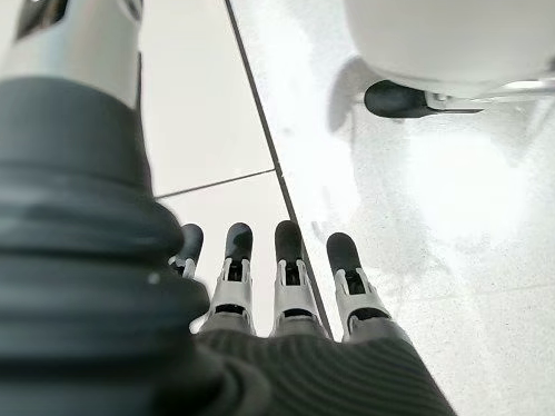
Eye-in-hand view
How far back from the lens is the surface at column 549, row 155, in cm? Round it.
That's 54cm.

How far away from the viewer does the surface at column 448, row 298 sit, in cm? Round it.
Approximately 62cm.

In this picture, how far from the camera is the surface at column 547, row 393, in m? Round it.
Roughly 0.62m.

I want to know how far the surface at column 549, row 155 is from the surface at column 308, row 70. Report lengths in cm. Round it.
My estimate is 37cm.

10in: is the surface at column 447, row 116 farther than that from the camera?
Yes

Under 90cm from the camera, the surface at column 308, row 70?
Yes

